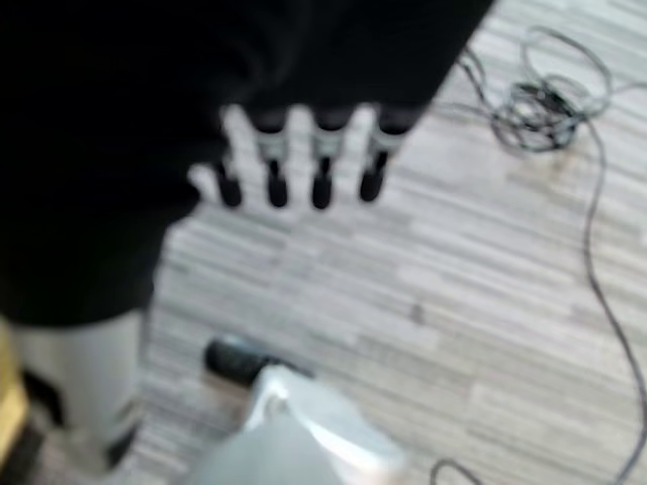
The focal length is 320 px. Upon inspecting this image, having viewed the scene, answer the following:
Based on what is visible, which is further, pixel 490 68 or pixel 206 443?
pixel 490 68

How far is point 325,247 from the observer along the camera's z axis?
63.9 centimetres

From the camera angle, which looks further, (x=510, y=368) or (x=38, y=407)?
(x=510, y=368)

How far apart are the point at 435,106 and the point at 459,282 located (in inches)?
17.52

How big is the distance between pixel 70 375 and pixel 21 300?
23 mm

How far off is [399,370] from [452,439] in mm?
134

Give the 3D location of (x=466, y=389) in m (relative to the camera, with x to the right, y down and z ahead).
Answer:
(0.278, 0.234, 0.566)

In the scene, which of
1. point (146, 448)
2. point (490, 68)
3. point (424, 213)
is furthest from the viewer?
point (490, 68)

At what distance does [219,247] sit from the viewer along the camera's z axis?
2.045 feet

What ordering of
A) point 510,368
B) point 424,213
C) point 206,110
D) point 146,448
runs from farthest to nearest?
point 424,213 → point 510,368 → point 146,448 → point 206,110

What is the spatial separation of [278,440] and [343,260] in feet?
1.501

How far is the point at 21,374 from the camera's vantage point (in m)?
0.074

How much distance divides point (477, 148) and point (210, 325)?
2.327ft

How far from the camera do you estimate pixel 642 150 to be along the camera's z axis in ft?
2.602

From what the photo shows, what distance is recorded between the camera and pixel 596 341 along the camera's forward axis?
616 millimetres

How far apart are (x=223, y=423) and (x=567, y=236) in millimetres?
782

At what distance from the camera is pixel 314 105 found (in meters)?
0.094

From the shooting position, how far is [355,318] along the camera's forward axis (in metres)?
0.594

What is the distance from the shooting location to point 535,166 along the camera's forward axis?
2.449 feet

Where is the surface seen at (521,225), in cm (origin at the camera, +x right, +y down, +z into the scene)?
(45.5, -6.8, 68.9)

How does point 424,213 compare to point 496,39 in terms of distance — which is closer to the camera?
point 424,213

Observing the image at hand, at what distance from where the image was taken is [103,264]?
0.065 meters

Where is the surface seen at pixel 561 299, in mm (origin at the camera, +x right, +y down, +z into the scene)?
(504, 85, 639)
